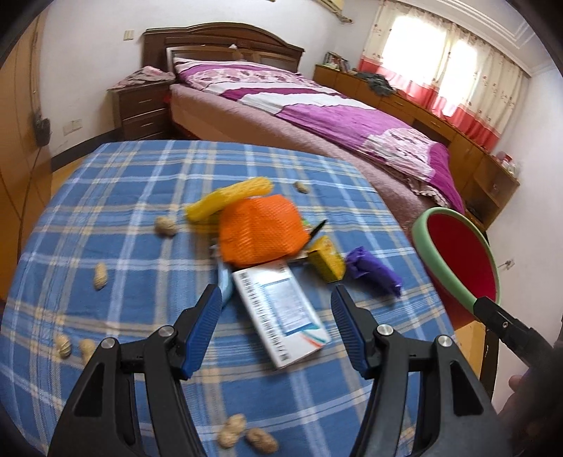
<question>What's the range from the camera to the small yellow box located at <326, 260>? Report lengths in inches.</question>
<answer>7.9 in</answer>
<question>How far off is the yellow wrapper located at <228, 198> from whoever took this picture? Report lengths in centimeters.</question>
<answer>18.5 cm</answer>
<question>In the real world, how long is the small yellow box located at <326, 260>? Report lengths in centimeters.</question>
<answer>4.6 cm</answer>
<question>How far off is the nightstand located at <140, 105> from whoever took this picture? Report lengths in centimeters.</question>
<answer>110.0 cm</answer>
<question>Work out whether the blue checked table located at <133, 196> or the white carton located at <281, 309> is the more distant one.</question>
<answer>the blue checked table</answer>
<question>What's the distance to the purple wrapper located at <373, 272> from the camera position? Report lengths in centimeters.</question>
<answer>20.8 cm</answer>
